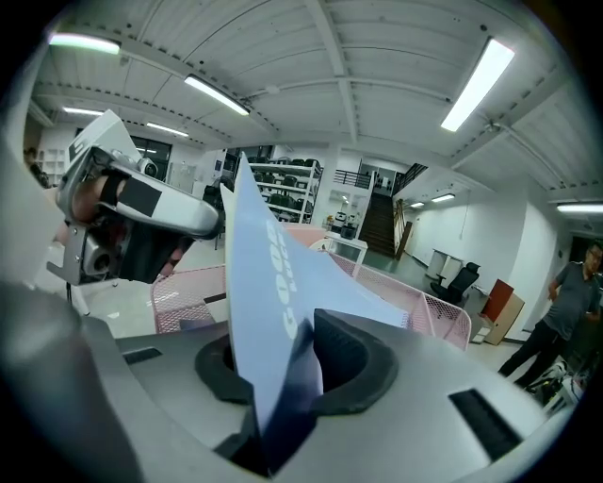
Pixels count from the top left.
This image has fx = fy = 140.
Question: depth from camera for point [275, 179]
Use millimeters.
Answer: Looks like 3188 mm.

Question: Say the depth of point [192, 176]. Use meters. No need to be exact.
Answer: Approximately 4.56 m.

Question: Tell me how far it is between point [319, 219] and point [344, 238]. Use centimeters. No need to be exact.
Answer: It's about 80 cm.

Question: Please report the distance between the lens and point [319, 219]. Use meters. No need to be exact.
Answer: Around 3.05 m.

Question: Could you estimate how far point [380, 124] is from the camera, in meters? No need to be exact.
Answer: It's about 1.87 m away.

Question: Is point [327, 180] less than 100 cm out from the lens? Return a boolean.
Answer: false

